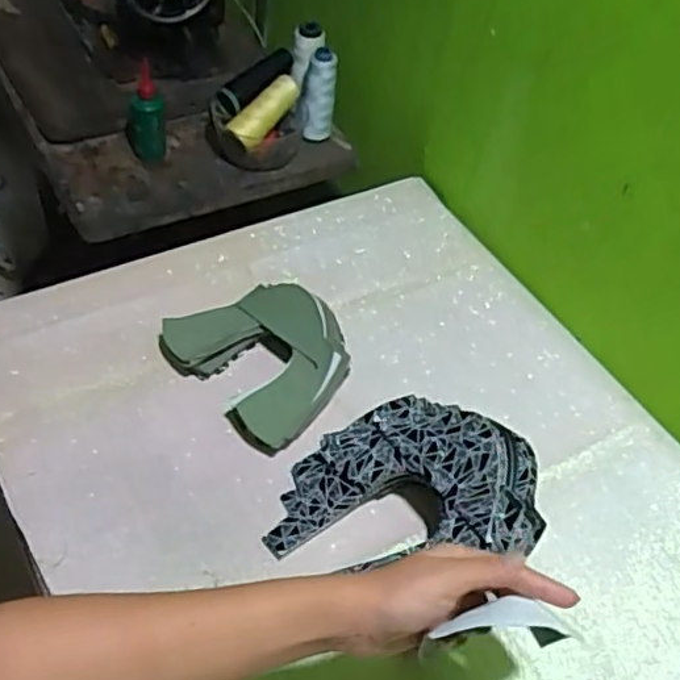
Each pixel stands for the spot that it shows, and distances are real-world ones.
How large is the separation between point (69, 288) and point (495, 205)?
1.645ft

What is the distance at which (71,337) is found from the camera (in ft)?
2.423

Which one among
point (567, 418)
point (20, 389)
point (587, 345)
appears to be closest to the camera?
point (20, 389)

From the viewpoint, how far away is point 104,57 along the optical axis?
107.5 centimetres

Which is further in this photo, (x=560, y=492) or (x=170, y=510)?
(x=560, y=492)

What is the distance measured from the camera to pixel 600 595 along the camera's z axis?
632mm

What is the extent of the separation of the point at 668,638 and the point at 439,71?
656 millimetres

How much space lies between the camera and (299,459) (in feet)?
2.249

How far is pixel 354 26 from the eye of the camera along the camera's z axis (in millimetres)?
1056

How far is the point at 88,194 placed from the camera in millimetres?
903

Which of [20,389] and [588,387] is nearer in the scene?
[20,389]

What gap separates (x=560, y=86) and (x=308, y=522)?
0.496 metres

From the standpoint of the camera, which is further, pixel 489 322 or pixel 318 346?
pixel 489 322

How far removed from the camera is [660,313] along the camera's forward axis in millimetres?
736

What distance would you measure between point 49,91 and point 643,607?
94.2 cm

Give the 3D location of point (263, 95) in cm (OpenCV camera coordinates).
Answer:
(-10.0, -29.7, 96.0)

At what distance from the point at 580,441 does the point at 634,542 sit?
112 millimetres

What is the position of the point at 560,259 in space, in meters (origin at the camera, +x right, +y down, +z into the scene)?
(0.234, -0.079, 0.837)

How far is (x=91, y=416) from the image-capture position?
68.7cm

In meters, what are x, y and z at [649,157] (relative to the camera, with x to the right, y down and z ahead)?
(0.270, -0.155, 0.707)

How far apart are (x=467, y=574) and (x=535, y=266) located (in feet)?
1.770

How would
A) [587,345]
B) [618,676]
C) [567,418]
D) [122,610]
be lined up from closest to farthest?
[122,610], [618,676], [567,418], [587,345]

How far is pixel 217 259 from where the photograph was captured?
836 mm
